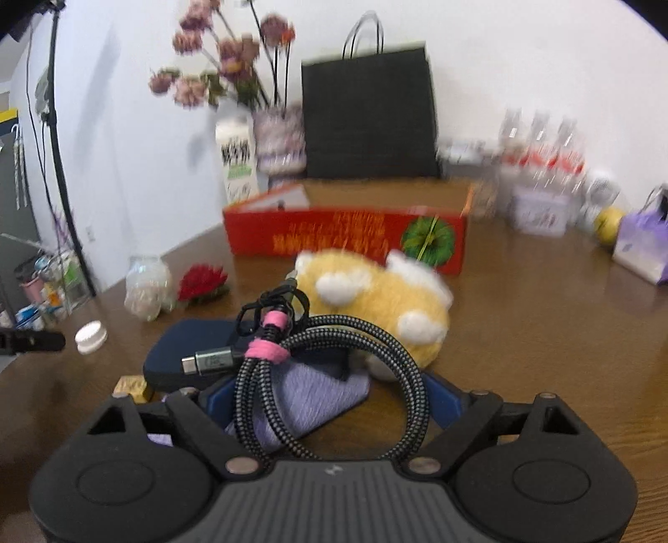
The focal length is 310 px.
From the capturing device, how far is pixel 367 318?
0.559ft

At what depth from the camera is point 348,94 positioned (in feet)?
1.581

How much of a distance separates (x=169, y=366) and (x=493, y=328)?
0.247 meters

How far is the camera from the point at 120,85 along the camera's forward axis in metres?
0.735

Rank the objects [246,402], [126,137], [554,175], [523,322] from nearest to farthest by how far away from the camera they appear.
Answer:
[246,402] < [523,322] < [554,175] < [126,137]

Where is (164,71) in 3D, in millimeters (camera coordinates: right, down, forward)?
(-397, -534, 488)

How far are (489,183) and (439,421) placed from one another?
1.657 feet

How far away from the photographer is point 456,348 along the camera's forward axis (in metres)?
0.221

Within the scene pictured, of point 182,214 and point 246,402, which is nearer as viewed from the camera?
point 246,402

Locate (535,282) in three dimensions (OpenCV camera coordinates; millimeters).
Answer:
(224, -21, 295)

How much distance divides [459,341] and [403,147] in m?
0.402

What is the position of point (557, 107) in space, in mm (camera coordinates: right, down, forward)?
(452, -392, 411)

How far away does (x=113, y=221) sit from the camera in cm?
109.2

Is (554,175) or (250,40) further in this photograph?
(554,175)

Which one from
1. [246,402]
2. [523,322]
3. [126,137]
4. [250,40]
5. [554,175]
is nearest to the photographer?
[246,402]

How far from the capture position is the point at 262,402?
4.55 inches

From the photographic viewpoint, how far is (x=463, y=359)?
0.687 feet

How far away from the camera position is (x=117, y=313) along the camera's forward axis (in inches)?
12.97

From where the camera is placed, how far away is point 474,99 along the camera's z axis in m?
0.484

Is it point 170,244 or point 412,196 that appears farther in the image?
point 170,244

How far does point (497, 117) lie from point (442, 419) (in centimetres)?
63.0

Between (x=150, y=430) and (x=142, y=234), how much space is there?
4.089ft

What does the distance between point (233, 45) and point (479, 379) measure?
2.023 ft
